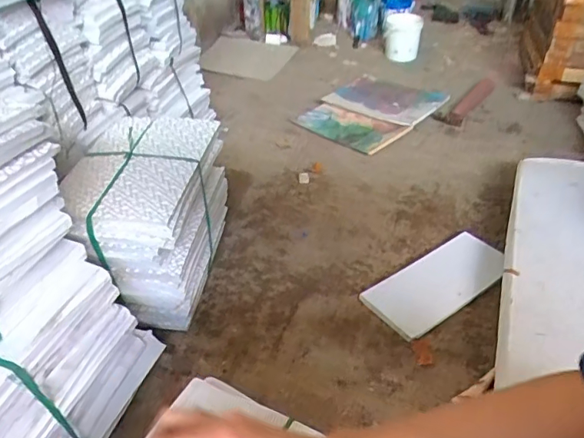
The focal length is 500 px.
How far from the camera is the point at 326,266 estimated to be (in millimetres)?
926

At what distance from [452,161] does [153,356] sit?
2.593 ft

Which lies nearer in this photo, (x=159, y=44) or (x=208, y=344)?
(x=208, y=344)

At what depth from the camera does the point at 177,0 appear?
1087 millimetres

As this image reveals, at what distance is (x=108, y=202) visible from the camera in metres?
0.69

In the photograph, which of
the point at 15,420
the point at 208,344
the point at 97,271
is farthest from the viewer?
the point at 208,344

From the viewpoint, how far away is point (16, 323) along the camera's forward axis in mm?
528

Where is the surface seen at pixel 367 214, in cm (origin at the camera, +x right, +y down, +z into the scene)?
(15.7, -1.0, 103.7)

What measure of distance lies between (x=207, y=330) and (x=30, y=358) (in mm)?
328

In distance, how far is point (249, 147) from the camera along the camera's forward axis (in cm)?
129.7

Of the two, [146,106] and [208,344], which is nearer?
[208,344]

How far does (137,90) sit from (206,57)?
3.111 ft

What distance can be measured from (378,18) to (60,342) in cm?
168.4

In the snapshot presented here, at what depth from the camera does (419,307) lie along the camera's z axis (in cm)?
81.4

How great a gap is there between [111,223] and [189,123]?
0.25 metres

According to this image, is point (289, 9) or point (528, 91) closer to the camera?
point (528, 91)

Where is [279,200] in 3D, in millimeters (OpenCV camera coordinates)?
(-28, -41, 1096)

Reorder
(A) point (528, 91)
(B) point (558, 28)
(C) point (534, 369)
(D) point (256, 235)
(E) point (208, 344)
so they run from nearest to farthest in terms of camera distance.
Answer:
(C) point (534, 369) → (E) point (208, 344) → (D) point (256, 235) → (B) point (558, 28) → (A) point (528, 91)

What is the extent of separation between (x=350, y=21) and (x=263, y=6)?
14.01 inches

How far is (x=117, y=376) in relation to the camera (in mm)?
677

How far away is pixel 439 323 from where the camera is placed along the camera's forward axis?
801 mm

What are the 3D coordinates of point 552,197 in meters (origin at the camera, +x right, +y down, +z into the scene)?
(0.504, -0.042, 0.971)

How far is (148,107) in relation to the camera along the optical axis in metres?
1.04
